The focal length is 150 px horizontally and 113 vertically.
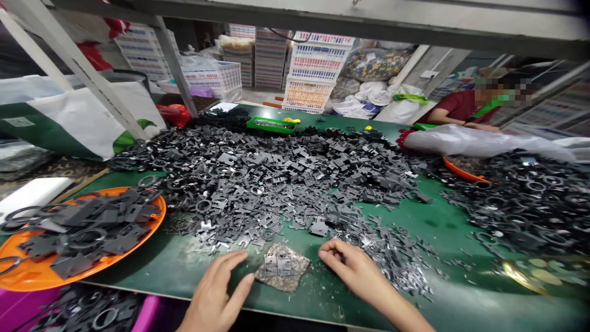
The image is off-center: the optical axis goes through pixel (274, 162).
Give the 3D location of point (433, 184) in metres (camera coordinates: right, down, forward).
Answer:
(0.611, 0.113, 0.560)

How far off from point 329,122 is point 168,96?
50.25 inches

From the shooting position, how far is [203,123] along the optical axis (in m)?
0.690

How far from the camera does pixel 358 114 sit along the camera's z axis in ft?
6.971

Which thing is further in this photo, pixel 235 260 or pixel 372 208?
pixel 372 208

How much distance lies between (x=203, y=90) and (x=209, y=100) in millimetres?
1416

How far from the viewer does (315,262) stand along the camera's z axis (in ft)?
1.004

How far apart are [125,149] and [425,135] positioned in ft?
3.854

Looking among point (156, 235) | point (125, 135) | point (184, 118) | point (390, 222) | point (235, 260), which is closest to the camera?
point (235, 260)

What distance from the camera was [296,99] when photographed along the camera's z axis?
1.956 m

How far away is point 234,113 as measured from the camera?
90.6cm

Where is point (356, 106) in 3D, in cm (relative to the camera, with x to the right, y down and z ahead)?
(115.7, -104.7, 206.8)

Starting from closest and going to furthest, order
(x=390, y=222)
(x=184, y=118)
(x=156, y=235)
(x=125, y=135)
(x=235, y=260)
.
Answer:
(x=235, y=260) → (x=156, y=235) → (x=390, y=222) → (x=125, y=135) → (x=184, y=118)

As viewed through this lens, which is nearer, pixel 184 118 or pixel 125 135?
pixel 125 135

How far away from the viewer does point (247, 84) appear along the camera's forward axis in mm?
4135

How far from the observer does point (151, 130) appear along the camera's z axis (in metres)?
0.565

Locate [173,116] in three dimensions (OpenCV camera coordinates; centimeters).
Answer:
(-46.4, -27.4, 66.5)

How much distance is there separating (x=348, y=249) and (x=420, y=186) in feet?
1.643

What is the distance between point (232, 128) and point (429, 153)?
92.2cm

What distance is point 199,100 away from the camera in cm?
106.6

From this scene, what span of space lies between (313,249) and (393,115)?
233.7cm

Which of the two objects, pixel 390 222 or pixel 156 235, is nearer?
pixel 156 235

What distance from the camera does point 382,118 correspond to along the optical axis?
199.7 cm
